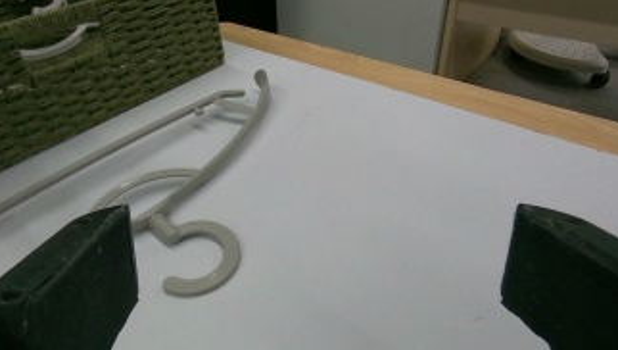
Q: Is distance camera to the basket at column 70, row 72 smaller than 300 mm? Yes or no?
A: no
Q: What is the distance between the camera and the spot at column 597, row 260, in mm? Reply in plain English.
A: Along the camera's viewing axis, the spot at column 597, row 260 is 72 mm out.
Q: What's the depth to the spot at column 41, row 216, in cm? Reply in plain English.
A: The spot at column 41, row 216 has a depth from the camera of 33.2 cm.
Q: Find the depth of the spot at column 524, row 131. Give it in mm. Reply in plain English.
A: The z-distance from the camera to the spot at column 524, row 131 is 406 mm.
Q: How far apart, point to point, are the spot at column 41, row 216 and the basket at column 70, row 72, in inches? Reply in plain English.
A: A straight line from the spot at column 41, row 216 to the basket at column 70, row 72 would be 6.1 in long.
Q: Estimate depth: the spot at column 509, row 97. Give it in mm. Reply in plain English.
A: The distance between the lens and the spot at column 509, row 97 is 494 mm.
